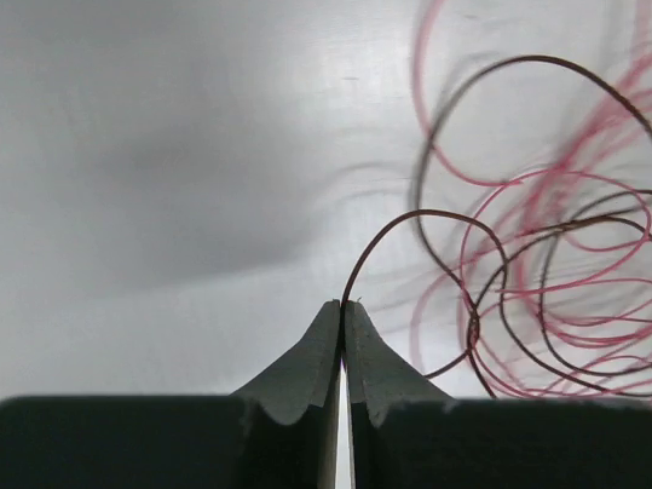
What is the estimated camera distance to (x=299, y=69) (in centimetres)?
15.9

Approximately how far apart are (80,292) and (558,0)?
0.657ft

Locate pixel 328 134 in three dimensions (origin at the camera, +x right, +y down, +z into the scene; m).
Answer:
(0.000, -0.038, 0.168)

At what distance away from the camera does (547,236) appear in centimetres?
19.7

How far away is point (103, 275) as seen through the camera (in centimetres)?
17.2

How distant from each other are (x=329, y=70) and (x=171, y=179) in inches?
2.59

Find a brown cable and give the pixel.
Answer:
[385, 229]

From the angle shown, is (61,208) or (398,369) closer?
(398,369)

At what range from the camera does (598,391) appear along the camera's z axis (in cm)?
23.6

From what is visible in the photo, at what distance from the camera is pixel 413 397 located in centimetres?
7.4

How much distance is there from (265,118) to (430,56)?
61 mm

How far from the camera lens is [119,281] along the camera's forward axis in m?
0.174

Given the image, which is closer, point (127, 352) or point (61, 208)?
point (61, 208)

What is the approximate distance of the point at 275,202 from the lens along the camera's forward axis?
0.174m

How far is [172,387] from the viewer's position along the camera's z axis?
19.4 cm

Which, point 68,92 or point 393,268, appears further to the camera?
point 393,268

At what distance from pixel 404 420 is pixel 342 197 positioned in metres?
0.150

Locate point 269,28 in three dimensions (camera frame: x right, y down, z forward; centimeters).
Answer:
(-1.9, -6.9, 15.3)
